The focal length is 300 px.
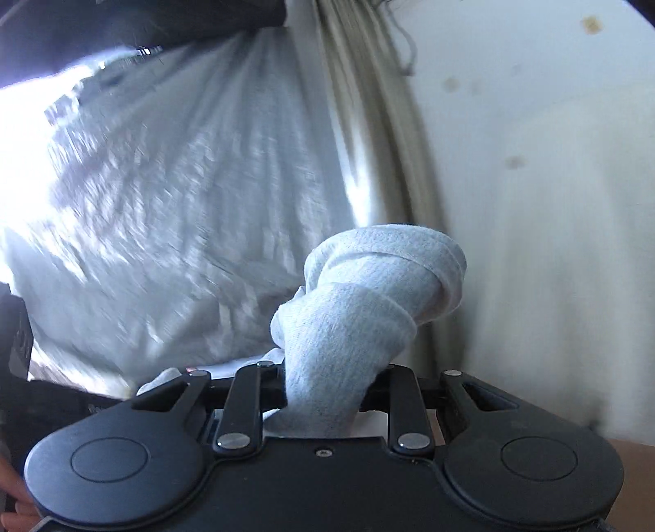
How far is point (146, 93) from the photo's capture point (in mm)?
686

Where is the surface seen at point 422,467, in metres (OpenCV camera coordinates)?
(0.019, 0.036, 0.048)

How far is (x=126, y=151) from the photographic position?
71.8 centimetres

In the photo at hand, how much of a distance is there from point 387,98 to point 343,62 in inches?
9.19

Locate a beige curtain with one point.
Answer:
[369, 122]

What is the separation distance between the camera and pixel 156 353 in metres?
0.740

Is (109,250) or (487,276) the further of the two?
(109,250)

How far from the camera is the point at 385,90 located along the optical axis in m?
1.001

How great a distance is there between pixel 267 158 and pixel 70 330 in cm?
83.1

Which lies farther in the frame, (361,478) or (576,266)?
(576,266)

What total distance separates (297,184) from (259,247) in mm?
241

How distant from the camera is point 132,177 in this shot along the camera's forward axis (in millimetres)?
752

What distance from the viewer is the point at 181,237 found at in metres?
0.836

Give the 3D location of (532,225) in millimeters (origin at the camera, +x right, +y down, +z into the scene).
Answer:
(413, -110, 479)

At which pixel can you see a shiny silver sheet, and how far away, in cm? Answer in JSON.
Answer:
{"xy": [164, 183], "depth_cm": 79.9}

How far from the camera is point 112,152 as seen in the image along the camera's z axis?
0.697 metres

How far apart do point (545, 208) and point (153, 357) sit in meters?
1.011

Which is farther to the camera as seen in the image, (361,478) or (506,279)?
(506,279)

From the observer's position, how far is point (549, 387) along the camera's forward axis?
17.39 inches
